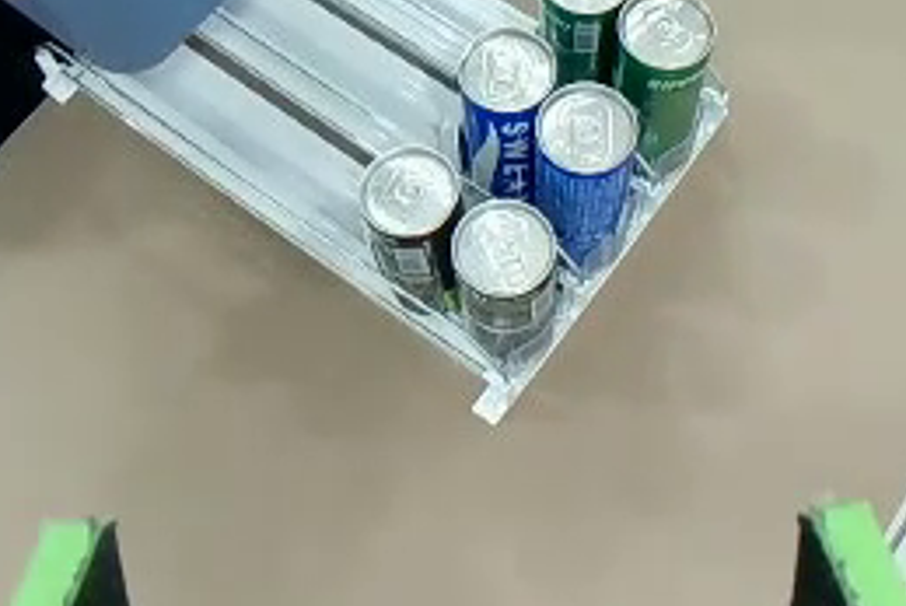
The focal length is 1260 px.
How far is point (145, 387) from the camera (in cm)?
72.2
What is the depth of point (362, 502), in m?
0.685
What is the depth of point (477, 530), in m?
0.676
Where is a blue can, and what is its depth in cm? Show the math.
Location: (585, 131)
Opposite edges: (536, 173), (630, 184)
Size in pixels = sqrt((630 - 536)**2 + (184 - 173)**2) = 95 px
Actual size ~ 4.8 cm
Distance from the camera = focal length * actual size / size in pixels = 1260 * 4.8 / 95 = 63.7 cm
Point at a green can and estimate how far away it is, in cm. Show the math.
Location: (662, 36)
Opposite edges: (616, 68), (701, 85)
Size in pixels = sqrt((701 - 616)**2 + (85 - 68)**2) = 87 px
Actual size ~ 4.8 cm
Distance from the camera = focal length * actual size / size in pixels = 1260 * 4.8 / 87 = 69.5 cm
